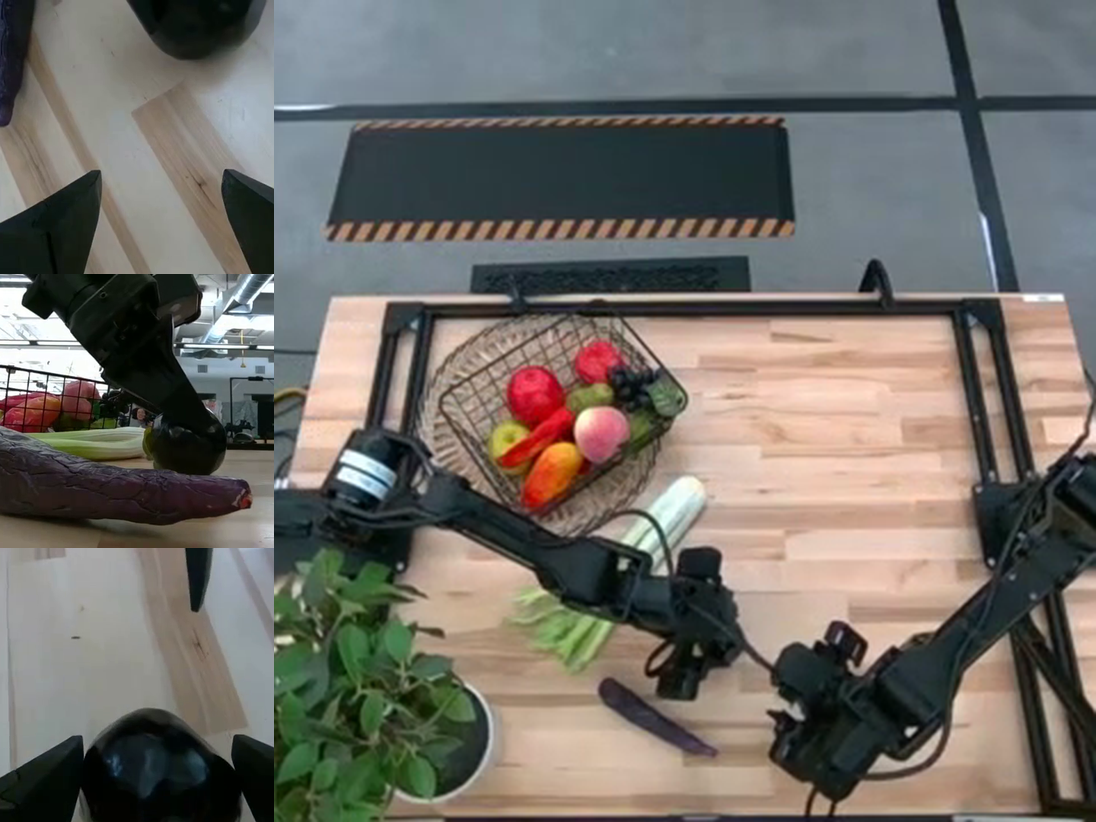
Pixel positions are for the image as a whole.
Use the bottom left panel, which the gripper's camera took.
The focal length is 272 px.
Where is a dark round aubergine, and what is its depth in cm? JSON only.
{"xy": [155, 778], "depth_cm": 8.8}
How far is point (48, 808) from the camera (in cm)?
7.4
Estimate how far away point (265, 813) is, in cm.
8.5
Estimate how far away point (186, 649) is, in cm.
17.1
